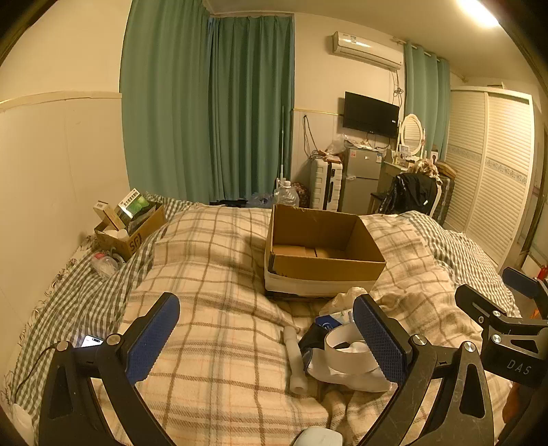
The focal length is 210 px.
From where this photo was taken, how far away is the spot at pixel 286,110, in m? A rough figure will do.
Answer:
2.07 m
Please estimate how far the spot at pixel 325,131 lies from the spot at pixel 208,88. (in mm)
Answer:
1414 mm
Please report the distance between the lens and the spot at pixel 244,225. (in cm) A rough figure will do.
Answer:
54 cm
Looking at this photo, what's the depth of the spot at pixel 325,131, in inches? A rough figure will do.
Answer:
83 in
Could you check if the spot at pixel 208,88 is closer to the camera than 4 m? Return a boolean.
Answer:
true
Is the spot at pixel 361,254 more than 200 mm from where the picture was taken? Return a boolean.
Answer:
true
